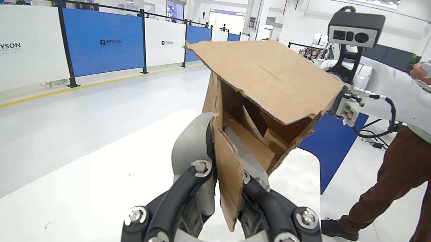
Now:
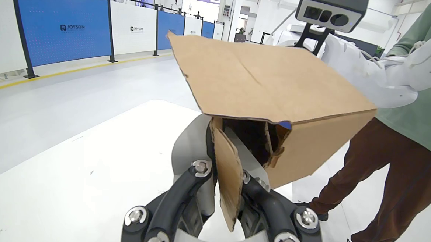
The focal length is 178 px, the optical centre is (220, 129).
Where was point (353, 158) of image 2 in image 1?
[387, 174]
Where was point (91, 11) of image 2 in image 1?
[127, 27]
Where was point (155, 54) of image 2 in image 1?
[183, 66]
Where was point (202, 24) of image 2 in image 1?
[228, 36]
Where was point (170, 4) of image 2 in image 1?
[198, 19]
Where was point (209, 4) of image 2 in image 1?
[236, 17]
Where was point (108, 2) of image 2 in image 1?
[142, 18]
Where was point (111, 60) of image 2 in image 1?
[144, 71]
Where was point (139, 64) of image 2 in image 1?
[168, 75]
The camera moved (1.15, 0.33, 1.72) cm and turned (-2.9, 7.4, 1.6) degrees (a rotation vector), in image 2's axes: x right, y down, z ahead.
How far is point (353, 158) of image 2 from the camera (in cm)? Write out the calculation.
In image 1: (387, 174)
Lens distortion: too large to triangulate
Depth ≈ 86.1 cm
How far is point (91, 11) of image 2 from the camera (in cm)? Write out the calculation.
In image 1: (127, 27)
Lens distortion: too large to triangulate
Depth ≈ 250.9 cm
